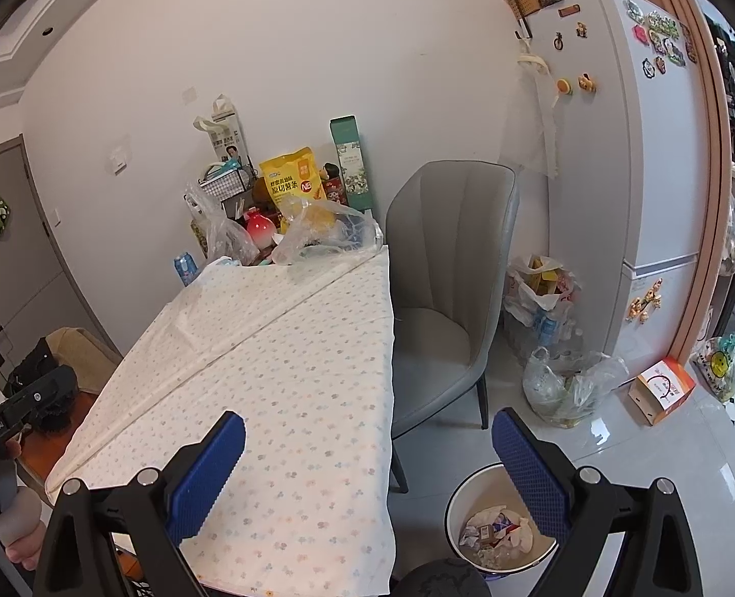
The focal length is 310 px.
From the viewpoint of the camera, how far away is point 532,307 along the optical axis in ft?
3.470

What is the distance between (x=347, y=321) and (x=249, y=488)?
0.314 m

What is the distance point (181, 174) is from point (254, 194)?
0.408 metres

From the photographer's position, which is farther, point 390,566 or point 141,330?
point 141,330

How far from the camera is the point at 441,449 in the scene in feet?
3.292

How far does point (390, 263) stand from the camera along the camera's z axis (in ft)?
3.350

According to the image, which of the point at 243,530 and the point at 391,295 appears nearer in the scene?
the point at 243,530

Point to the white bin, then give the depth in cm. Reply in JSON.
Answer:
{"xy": [456, 508], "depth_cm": 51.8}

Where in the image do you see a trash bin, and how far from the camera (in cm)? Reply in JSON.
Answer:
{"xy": [489, 523], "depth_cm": 58.3}

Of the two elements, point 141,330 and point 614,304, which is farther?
point 141,330

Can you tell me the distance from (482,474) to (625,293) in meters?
0.722

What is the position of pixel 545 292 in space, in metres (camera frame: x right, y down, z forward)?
(0.715, -0.035, 1.119)

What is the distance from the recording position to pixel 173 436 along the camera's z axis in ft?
1.256

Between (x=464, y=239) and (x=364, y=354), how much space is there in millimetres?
496

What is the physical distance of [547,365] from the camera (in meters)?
0.928

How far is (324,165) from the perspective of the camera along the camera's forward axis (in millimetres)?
994

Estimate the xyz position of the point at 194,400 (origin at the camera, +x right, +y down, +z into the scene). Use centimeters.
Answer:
(-29.0, 16.5, 44.6)

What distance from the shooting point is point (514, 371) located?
1.217 metres

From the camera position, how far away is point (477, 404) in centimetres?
112.9

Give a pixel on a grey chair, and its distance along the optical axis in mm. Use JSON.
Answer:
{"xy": [444, 299], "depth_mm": 944}
